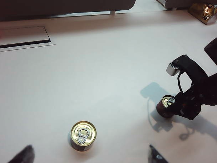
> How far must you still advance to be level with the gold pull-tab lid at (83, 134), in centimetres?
18.2 cm
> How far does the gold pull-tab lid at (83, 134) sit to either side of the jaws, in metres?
0.038 m left
